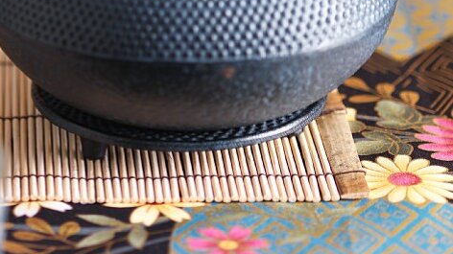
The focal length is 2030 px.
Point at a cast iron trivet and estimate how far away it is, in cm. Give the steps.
Pixel: (164, 138)
Edges: (39, 111), (316, 117)
Span in pixels = √((316 − 39)² + (117 − 111)²) = 277 px
Physical span ≈ 10.4 cm
Depth = focal length × physical span / span in pixels = 2030 × 10.4 / 277 = 76.2 cm
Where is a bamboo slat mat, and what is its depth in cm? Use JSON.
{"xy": [143, 171], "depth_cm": 77.5}
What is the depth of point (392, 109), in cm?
83.2
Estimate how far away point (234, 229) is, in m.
0.742
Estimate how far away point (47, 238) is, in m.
0.740
